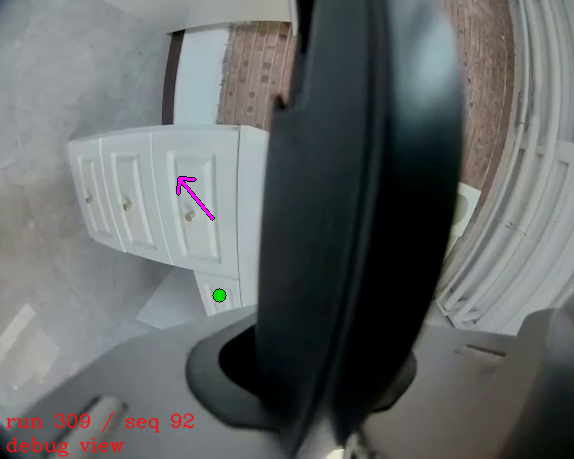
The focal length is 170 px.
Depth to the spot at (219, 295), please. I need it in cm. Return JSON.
{"value_cm": 50.1}
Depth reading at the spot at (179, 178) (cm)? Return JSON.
{"value_cm": 33.4}
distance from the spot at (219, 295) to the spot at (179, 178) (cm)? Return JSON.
{"value_cm": 36.6}
